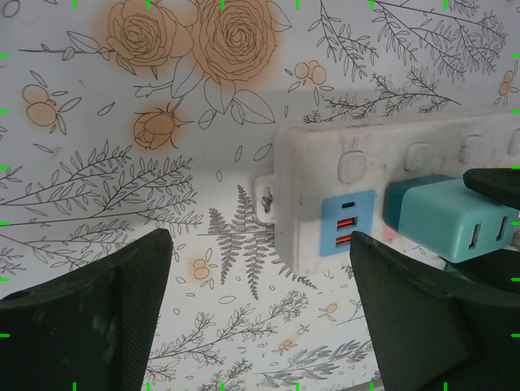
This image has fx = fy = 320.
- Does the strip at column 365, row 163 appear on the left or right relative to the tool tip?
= right
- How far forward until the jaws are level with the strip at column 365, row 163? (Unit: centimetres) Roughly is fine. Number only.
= 3
